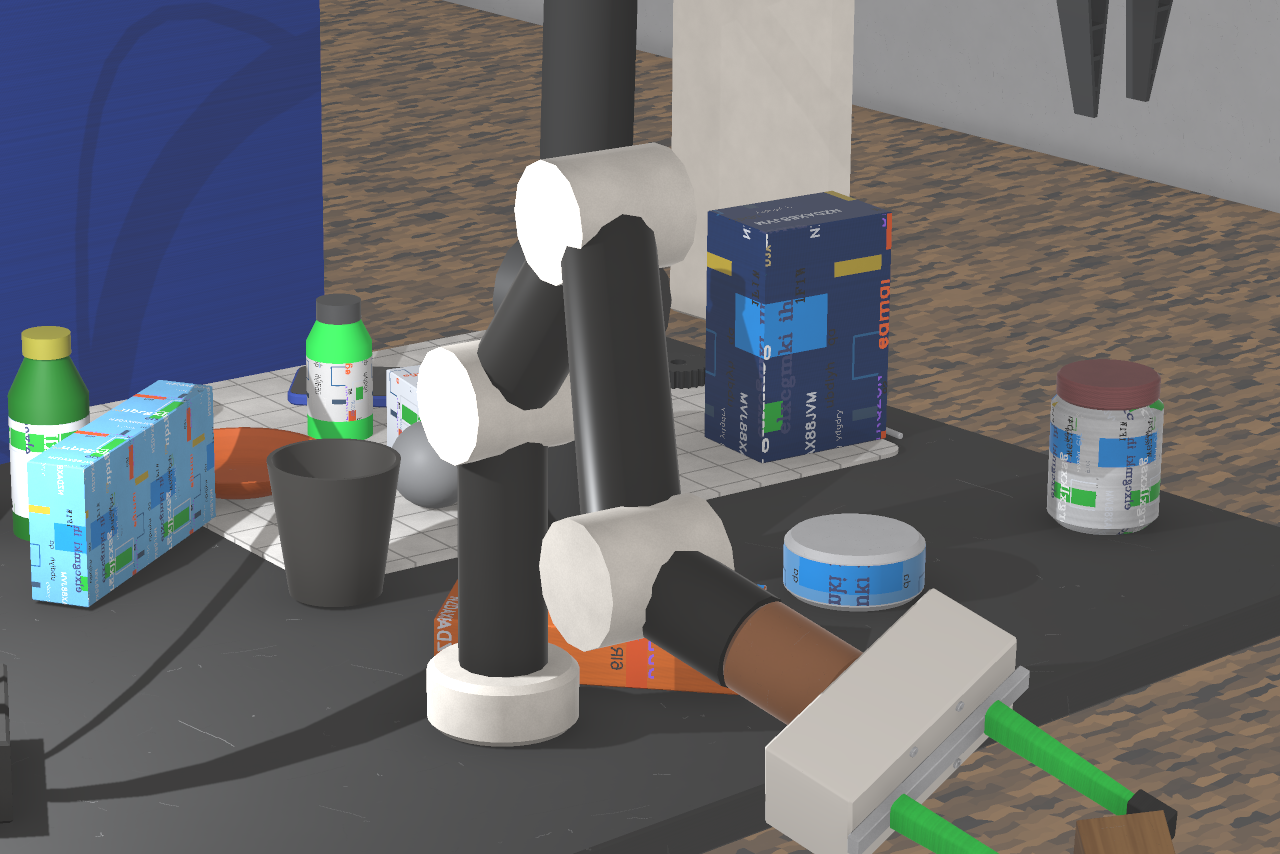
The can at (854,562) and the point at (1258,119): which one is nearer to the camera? can at (854,562)
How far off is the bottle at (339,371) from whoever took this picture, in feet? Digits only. 8.8
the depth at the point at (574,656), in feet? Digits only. 7.5
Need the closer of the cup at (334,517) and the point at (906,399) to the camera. cup at (334,517)
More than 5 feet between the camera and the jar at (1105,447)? Yes
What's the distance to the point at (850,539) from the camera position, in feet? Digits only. 7.9
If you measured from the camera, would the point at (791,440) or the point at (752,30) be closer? point at (791,440)
